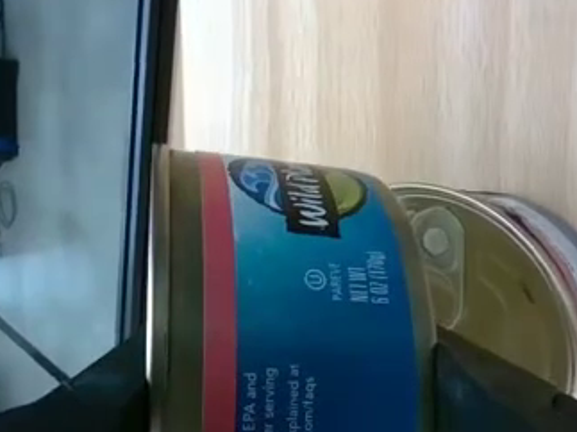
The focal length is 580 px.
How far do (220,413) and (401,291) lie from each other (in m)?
0.034

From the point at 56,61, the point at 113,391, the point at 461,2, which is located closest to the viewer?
the point at 113,391

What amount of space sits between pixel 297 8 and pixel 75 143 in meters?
2.080

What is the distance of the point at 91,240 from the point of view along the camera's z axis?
2.111 m

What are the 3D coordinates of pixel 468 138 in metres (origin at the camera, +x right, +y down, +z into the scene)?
(0.056, -0.024, 0.190)

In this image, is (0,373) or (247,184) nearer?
(247,184)

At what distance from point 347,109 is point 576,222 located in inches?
3.48

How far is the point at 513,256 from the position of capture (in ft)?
0.482

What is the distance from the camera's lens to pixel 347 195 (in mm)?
103

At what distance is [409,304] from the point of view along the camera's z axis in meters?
0.091

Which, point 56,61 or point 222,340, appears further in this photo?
point 56,61

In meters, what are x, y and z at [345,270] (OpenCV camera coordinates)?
(0.009, 0.008, 0.090)

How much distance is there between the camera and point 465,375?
0.085 m

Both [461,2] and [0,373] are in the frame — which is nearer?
[461,2]

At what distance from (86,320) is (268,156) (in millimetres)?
2139

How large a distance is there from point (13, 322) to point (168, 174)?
2.965 m

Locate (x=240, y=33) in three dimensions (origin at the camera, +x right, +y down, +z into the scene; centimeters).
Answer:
(-2.2, -8.0, 25.7)

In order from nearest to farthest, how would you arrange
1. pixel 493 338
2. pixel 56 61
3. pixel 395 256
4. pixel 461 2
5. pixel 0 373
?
pixel 395 256 < pixel 493 338 < pixel 461 2 < pixel 56 61 < pixel 0 373

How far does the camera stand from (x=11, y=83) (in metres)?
2.429

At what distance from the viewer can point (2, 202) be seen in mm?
2670

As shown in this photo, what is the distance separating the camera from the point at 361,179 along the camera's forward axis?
0.110 m

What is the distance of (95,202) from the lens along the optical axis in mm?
2071
